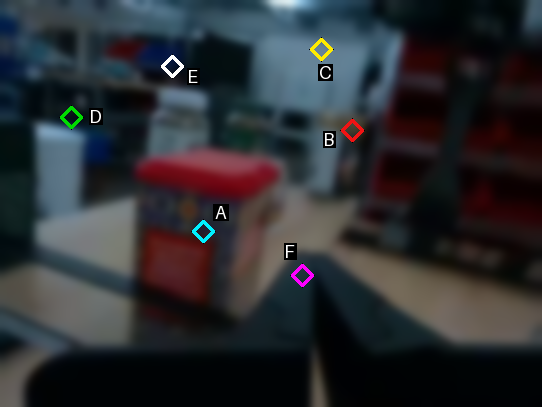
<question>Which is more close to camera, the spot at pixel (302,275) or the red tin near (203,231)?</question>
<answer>spot at pixel (302,275)</answer>
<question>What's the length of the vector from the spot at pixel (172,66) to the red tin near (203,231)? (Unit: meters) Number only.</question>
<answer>4.45</answer>
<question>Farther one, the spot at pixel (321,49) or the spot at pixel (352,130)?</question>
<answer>spot at pixel (321,49)</answer>
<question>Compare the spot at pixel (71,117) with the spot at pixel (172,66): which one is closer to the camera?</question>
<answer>spot at pixel (71,117)</answer>
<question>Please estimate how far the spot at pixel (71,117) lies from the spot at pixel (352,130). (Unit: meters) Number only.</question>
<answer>3.77</answer>
